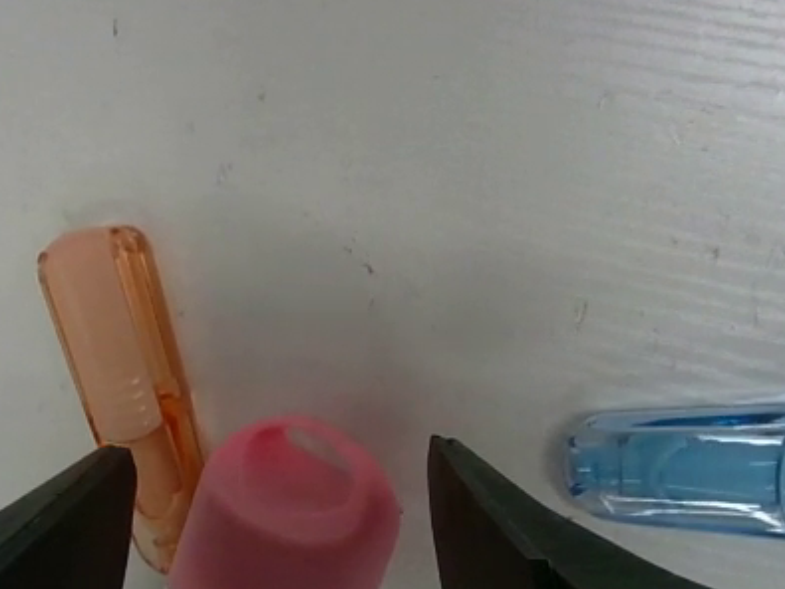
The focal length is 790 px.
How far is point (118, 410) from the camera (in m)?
0.18
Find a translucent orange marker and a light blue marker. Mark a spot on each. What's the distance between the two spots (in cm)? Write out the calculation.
Translucent orange marker: pixel (120, 359), depth ≈ 17.7 cm
Light blue marker: pixel (760, 474), depth ≈ 13.7 cm
Difference in the image plane ≈ 12.4 cm
Depth difference = 17.7 − 13.7 = 4.0 cm
Straight-line distance = √(difference in the image plane² + depth difference²) = √(12.4² + 4.0²) = 13.0 cm
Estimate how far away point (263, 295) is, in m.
0.18
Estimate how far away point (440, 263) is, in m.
0.16
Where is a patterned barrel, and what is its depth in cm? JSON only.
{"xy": [281, 520], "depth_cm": 14.6}
